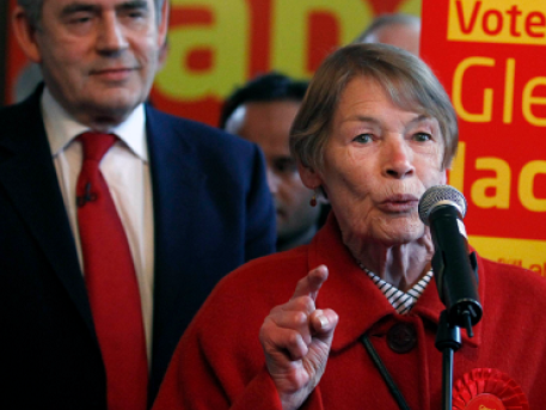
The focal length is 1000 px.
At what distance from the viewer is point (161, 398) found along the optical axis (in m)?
1.99

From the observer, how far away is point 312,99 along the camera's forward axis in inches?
81.7

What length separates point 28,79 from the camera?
14.7ft

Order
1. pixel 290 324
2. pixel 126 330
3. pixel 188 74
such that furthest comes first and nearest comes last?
pixel 188 74, pixel 126 330, pixel 290 324

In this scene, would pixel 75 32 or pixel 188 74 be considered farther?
pixel 188 74

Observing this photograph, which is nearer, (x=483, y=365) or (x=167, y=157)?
(x=483, y=365)

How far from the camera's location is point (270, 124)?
3.66m

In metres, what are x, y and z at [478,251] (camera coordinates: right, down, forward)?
(0.49, 0.11, 2.37)

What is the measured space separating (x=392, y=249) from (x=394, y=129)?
0.80 feet

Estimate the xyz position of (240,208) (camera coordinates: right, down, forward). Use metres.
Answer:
(-0.08, 0.01, 2.55)

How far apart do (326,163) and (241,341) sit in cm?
40

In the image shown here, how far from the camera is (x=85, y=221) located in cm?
241

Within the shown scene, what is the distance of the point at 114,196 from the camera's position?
2.47 meters

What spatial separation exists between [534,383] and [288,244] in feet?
5.81

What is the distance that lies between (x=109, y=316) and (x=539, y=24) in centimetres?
123

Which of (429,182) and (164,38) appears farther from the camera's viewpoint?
(164,38)

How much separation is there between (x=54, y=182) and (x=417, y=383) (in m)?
1.03

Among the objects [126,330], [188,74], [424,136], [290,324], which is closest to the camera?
[290,324]

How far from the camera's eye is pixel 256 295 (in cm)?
199

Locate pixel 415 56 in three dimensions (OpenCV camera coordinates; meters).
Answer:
(0.29, -0.31, 2.05)

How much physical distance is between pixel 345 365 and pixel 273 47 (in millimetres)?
2795

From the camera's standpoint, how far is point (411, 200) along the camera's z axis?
1.92 metres

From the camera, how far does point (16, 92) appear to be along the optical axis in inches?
177
